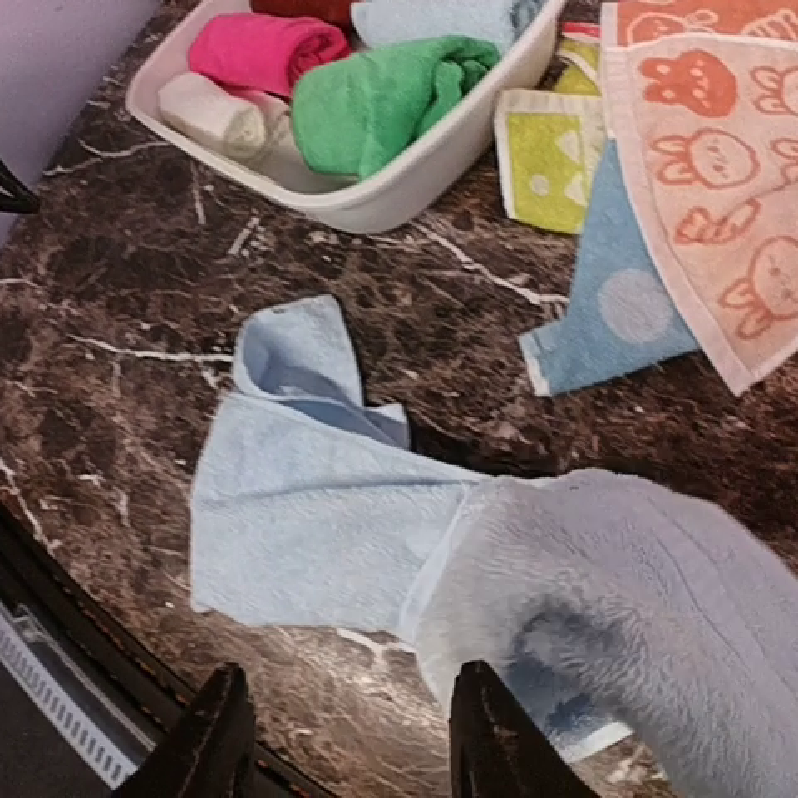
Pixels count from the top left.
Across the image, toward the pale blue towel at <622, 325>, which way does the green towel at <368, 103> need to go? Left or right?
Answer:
Right
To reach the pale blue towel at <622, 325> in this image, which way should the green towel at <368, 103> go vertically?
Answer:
Down
